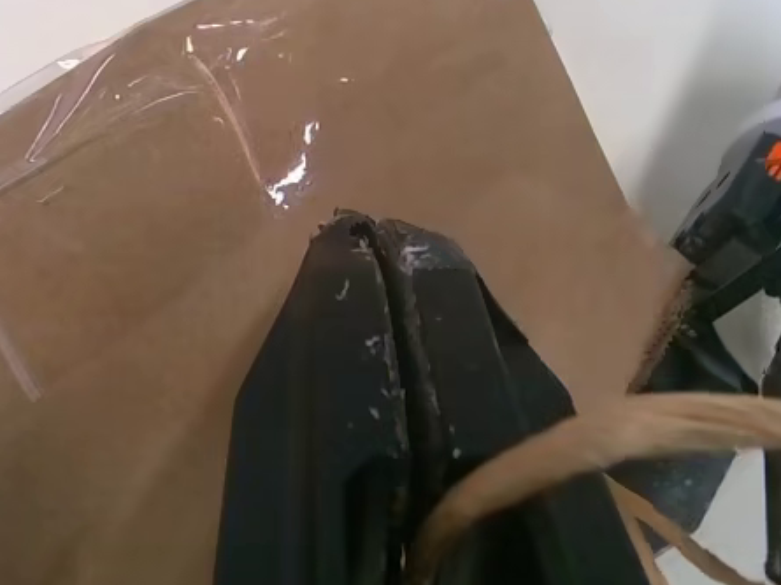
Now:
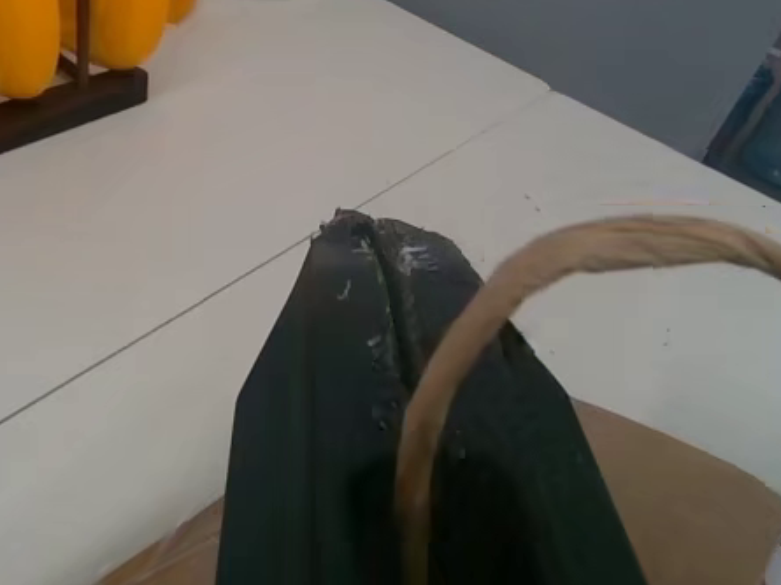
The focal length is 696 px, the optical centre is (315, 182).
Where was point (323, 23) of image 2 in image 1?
out of view
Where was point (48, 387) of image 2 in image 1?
out of view
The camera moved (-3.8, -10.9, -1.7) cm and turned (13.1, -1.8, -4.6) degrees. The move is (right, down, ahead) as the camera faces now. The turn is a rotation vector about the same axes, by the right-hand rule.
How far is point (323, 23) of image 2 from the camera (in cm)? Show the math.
Match in image 1: out of view, so can't triangulate
Estimated depth ≈ 62.8 cm
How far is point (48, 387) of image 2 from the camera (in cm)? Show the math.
Match in image 1: out of view, so can't triangulate
Estimated depth ≈ 28.4 cm
